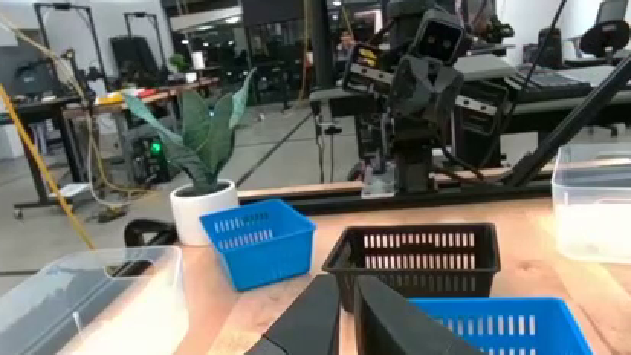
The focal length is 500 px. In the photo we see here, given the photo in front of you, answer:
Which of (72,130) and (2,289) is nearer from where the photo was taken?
(2,289)

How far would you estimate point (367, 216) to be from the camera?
0.728 metres

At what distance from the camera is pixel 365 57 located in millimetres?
600

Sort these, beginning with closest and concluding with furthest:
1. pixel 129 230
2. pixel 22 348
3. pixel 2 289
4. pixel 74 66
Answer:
pixel 22 348, pixel 129 230, pixel 2 289, pixel 74 66

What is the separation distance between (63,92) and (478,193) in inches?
173.22

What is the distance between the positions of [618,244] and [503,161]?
458 millimetres

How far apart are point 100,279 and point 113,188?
4.396m

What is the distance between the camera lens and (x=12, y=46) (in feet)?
15.423

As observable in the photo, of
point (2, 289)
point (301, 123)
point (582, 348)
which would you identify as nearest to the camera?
point (582, 348)

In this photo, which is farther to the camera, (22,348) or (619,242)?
(619,242)

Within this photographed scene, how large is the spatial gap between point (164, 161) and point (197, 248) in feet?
14.927

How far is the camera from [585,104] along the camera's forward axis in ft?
2.300

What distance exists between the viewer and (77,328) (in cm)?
48.2

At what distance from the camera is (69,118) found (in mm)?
4366

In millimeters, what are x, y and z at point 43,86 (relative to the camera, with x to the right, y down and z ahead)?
(-2358, -784, 4250)

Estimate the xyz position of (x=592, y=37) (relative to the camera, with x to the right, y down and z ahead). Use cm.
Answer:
(215.1, -108.1, 400.5)

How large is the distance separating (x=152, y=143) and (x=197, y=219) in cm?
460.3

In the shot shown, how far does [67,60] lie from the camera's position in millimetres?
4296

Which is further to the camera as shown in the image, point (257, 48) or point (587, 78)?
point (257, 48)

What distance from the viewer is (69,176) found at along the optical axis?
4.926 metres

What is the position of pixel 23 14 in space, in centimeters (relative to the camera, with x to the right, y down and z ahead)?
(-297.8, -165.4, 503.7)

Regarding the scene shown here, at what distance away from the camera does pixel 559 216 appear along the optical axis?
0.523 m

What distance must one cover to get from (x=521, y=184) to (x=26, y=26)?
222.28 inches
